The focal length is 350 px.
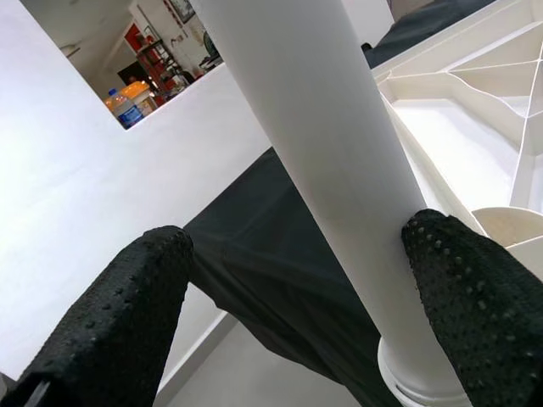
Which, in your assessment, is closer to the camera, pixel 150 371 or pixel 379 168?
pixel 150 371

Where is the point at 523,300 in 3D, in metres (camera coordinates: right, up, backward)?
(0.044, -0.017, -0.061)

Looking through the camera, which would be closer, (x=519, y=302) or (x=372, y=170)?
(x=519, y=302)

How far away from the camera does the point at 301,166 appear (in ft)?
0.326

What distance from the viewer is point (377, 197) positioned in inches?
3.90

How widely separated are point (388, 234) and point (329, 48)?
0.177ft

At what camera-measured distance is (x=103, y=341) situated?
0.058 meters

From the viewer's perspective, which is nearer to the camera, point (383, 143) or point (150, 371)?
point (150, 371)

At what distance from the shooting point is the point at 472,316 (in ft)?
0.225

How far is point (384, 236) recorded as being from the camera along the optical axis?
10.2cm

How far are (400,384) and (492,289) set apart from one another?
0.085m

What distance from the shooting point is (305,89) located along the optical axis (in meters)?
0.087

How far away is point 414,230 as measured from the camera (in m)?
0.090

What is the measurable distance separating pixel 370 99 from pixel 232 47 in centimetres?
3.9

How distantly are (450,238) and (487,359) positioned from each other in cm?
2.6

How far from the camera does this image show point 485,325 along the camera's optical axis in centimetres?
6.5

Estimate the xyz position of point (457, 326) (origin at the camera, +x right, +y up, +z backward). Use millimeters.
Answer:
(39, -26, -73)
